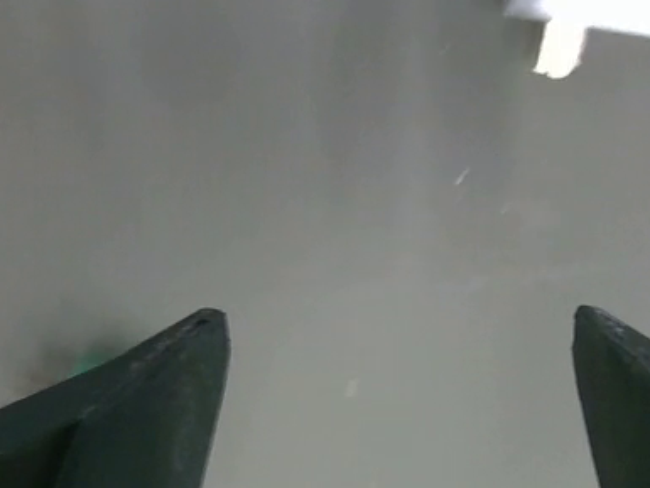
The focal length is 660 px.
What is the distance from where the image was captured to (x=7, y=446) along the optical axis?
7.9cm

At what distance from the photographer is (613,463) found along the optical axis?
0.12 meters

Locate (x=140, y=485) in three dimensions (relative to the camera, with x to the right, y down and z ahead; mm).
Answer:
(-28, 38, 106)

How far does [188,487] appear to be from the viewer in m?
0.13

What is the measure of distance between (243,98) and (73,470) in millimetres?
151

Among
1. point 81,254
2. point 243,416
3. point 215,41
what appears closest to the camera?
point 215,41

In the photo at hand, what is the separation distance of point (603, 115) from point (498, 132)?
0.129ft

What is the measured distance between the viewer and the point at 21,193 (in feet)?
0.73

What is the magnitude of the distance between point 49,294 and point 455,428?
16.3 centimetres

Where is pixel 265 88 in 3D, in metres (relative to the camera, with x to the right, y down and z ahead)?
(-0.019, -0.050, 0.215)

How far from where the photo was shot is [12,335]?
0.24 m

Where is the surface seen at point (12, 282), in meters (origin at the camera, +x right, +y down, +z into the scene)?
(-0.104, 0.013, 0.233)

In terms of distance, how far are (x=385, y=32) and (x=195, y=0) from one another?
6.0 centimetres

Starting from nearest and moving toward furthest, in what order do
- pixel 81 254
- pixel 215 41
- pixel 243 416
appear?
pixel 215 41 → pixel 81 254 → pixel 243 416

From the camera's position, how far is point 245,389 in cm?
25.5

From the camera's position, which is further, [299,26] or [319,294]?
[319,294]

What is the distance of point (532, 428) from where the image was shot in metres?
0.28

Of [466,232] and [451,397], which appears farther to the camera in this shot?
[451,397]

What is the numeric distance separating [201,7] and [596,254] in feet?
0.55

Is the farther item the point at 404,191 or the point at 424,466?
the point at 424,466

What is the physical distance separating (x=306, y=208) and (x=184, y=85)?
0.185 ft

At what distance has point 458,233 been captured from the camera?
0.24 metres

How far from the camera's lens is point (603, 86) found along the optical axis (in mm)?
223
